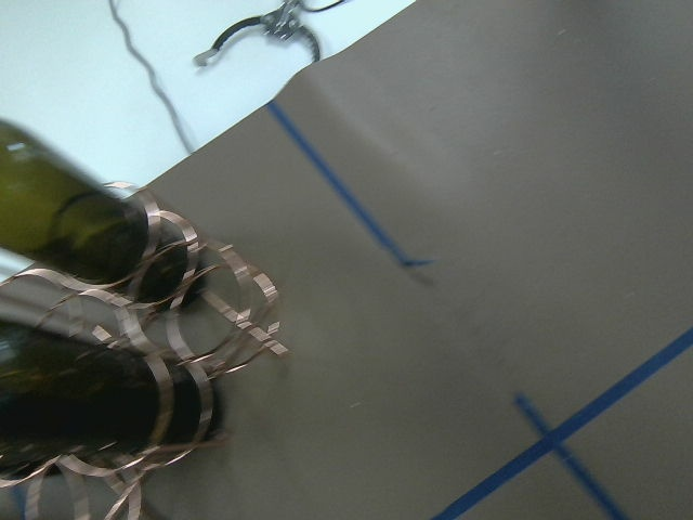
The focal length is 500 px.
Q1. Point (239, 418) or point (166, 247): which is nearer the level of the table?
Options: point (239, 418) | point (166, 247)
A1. point (239, 418)

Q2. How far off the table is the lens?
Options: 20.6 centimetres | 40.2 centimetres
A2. 40.2 centimetres

